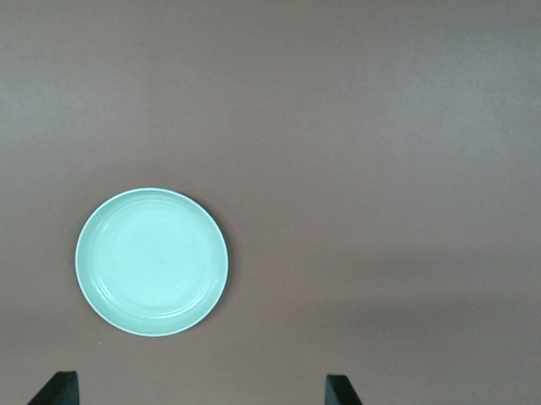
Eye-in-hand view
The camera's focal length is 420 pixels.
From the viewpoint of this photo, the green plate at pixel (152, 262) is 56.6 cm away.
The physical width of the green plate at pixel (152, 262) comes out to 19.9 cm.
